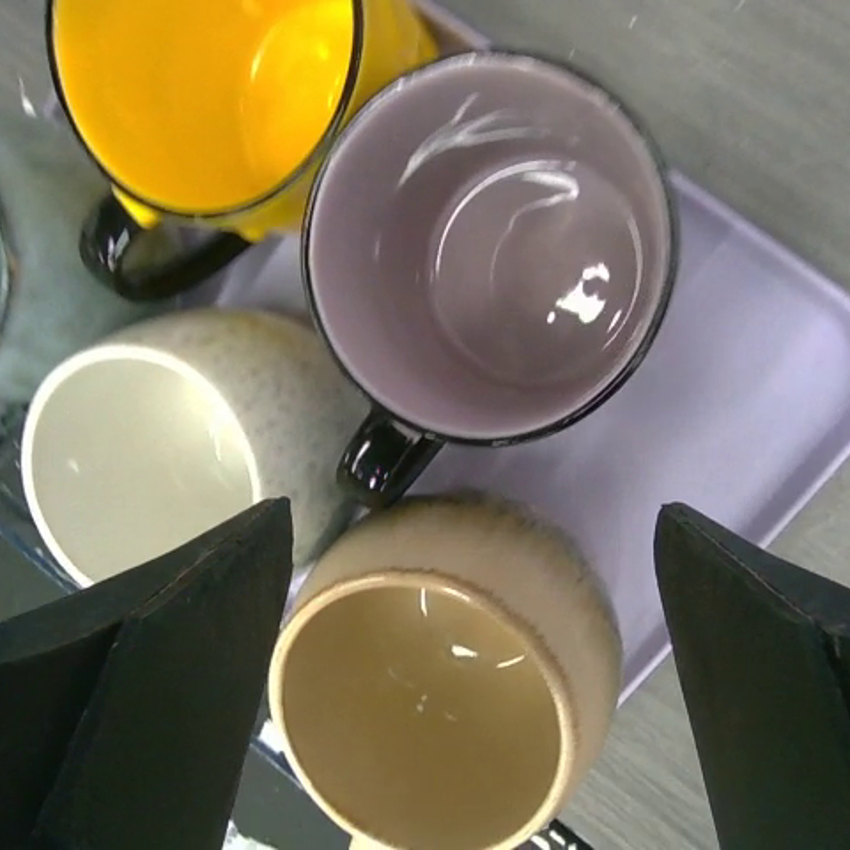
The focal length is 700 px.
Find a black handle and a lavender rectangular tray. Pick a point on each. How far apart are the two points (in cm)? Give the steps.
Black handle: at (386, 455), depth ≈ 18.7 cm
Lavender rectangular tray: at (757, 394), depth ≈ 23.2 cm
Offset in the image plane ≈ 11.9 cm
Depth offset = 23.2 − 18.7 = 4.5 cm
Total distance = √(offset in the image plane² + depth offset²) = √(11.9² + 4.5²) = 12.7 cm
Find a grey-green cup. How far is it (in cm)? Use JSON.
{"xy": [16, 301], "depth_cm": 19.6}
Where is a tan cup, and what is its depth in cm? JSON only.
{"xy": [445, 668], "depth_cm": 24.6}
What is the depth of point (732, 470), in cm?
23.8
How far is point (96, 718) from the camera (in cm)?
7.5
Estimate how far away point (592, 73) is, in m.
0.228
